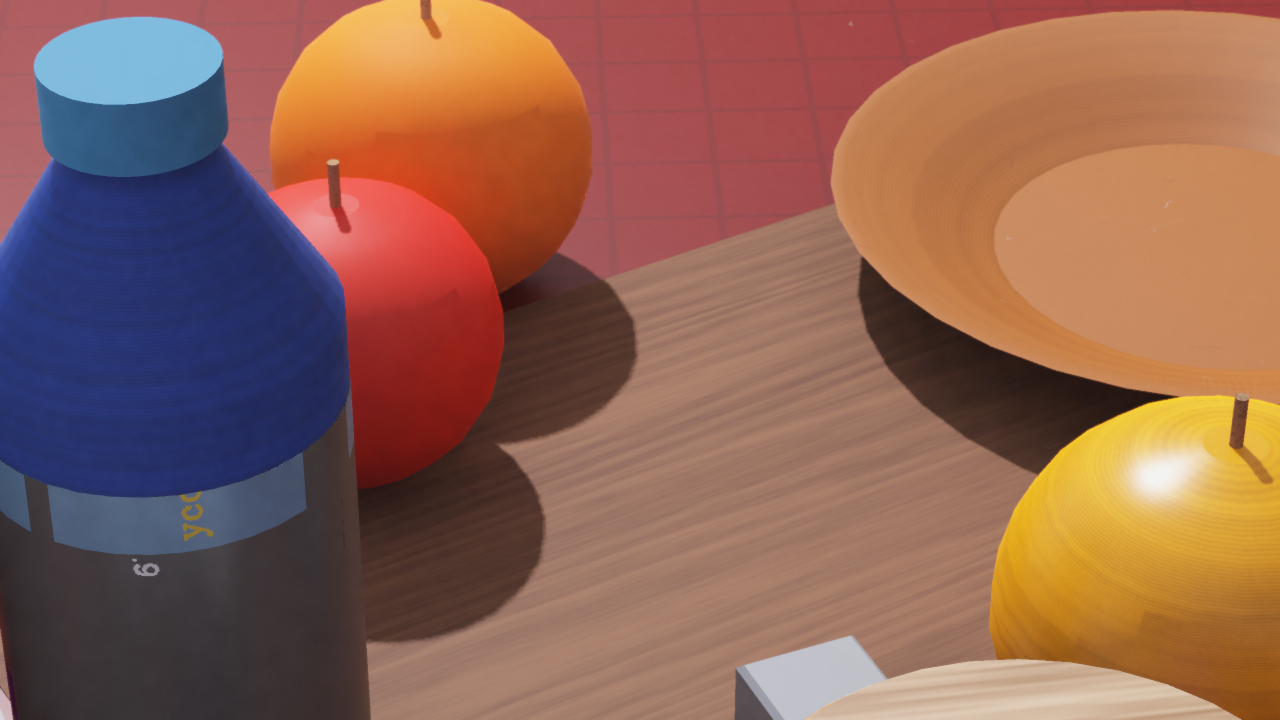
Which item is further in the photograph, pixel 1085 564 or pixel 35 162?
pixel 35 162

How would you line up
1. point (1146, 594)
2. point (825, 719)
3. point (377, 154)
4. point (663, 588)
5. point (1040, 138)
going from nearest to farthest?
point (825, 719), point (1146, 594), point (663, 588), point (377, 154), point (1040, 138)

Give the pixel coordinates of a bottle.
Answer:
[170, 412]

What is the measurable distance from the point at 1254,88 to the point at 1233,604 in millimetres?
290

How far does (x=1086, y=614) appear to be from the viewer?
0.548 meters

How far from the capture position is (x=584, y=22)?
0.859 m

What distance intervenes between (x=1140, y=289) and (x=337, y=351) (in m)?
0.267

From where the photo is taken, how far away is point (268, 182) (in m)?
0.786

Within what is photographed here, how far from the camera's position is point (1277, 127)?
2.604 feet

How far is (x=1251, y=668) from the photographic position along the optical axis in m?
0.538

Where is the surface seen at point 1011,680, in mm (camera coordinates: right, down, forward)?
(47, 40, 400)

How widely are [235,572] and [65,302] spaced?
0.055 metres

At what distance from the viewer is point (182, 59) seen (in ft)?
1.661

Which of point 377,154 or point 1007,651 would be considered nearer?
point 1007,651

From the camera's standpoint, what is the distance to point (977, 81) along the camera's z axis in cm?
79.4

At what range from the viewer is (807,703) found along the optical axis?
22.74 inches

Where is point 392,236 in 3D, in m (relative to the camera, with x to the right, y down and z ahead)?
(-0.051, -0.025, 0.647)

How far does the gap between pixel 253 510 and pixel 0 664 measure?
4.98 inches
